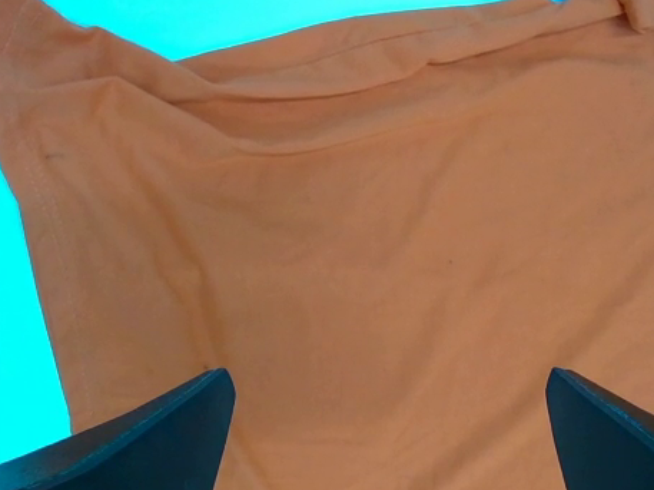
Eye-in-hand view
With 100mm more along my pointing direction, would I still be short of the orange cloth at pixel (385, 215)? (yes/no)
yes
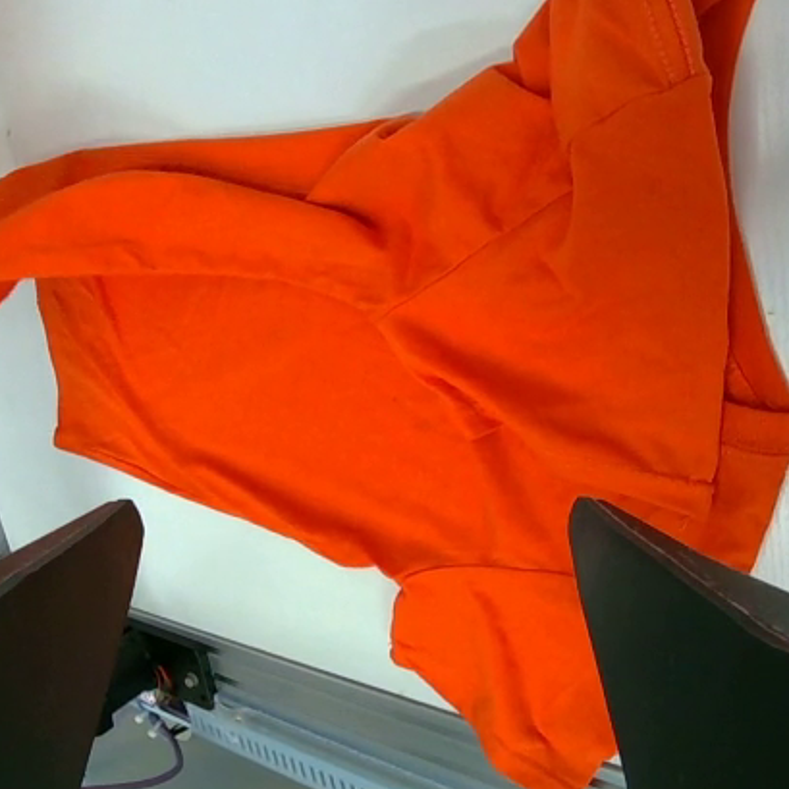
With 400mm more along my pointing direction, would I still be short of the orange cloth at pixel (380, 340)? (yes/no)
no
